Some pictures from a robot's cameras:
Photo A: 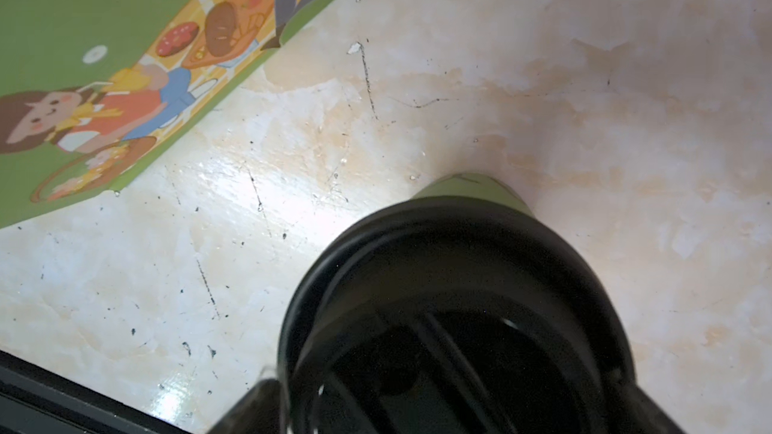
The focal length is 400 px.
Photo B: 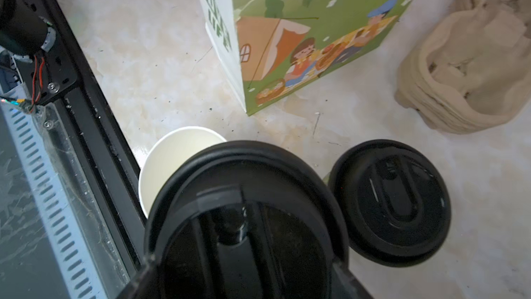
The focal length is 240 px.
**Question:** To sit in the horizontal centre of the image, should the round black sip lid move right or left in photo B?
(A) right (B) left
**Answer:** (B)

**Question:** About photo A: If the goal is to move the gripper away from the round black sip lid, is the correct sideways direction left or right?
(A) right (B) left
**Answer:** (B)

